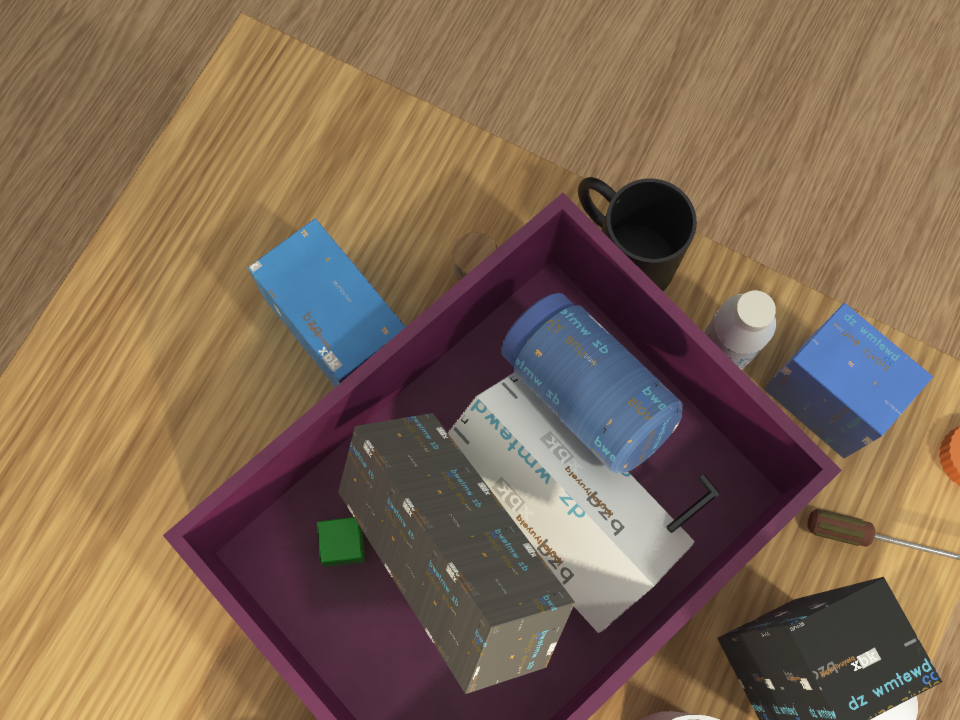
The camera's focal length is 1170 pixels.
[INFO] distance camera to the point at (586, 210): 1.013 meters
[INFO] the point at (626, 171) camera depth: 1.867 meters
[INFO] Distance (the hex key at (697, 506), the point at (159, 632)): 0.442 meters
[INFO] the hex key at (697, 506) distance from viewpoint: 0.900 meters
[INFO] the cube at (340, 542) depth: 0.928 meters
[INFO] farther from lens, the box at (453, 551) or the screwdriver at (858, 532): the screwdriver
